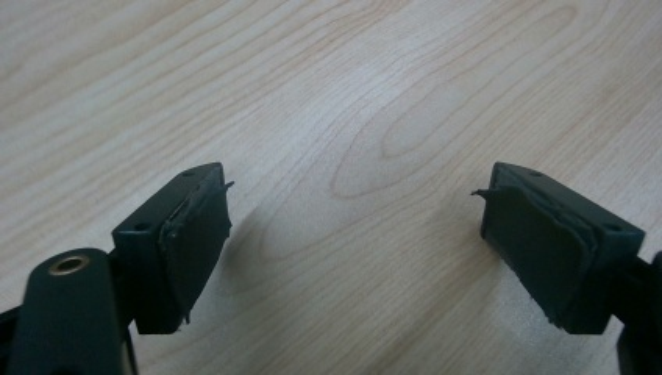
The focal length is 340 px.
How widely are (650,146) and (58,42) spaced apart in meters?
0.229

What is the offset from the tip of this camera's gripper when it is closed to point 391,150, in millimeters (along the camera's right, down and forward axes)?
(10, -19, 3)

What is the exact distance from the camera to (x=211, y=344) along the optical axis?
9.5 centimetres

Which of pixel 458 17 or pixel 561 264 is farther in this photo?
pixel 458 17

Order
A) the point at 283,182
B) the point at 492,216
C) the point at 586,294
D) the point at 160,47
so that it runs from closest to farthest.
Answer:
the point at 586,294 → the point at 492,216 → the point at 283,182 → the point at 160,47

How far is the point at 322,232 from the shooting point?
0.106 meters

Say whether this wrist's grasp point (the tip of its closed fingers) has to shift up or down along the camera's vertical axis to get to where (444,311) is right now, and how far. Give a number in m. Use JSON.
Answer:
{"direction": "down", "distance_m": 0.029}

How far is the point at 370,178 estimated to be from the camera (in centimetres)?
11.2

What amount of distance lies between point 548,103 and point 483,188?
44 millimetres

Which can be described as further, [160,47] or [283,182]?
[160,47]

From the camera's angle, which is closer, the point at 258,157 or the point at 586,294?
the point at 586,294

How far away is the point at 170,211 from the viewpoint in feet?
0.221

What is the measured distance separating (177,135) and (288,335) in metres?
0.079

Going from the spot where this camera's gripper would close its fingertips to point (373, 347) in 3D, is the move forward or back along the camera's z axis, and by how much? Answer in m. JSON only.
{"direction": "back", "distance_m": 0.020}

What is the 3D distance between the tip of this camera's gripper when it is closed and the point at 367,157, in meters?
0.017

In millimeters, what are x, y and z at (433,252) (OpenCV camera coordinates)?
(31, 20, 102)

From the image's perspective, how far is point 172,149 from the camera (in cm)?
11.9

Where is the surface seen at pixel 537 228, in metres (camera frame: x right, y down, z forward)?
(0.044, 0.009, 0.070)

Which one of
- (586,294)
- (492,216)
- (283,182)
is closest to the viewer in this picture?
(586,294)

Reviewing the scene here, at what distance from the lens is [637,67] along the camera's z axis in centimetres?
12.6

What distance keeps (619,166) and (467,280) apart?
0.218 ft

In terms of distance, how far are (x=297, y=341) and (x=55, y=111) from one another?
0.408 feet

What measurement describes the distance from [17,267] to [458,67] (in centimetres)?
16.5

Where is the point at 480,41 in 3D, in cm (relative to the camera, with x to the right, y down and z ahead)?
(6.0, -5.8, 13.3)

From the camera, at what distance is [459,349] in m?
0.092

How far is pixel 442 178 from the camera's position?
111mm

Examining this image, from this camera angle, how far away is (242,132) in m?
0.121
